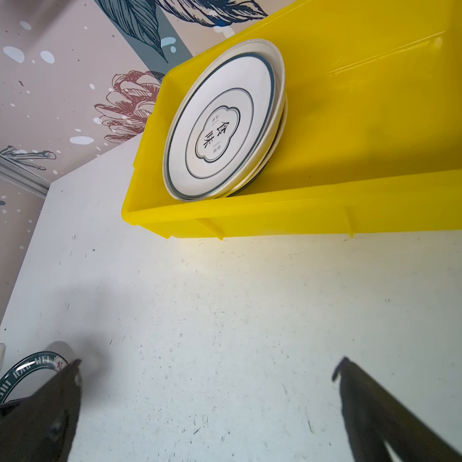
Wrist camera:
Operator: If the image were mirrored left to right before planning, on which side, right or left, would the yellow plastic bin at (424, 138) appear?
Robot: left
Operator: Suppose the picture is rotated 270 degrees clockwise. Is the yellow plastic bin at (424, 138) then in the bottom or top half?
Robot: top
